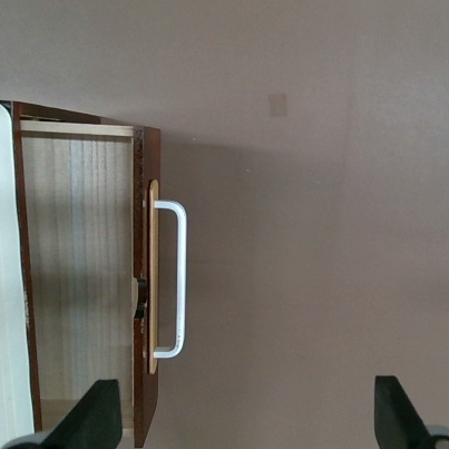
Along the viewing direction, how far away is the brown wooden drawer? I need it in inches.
The depth is 17.3 in.

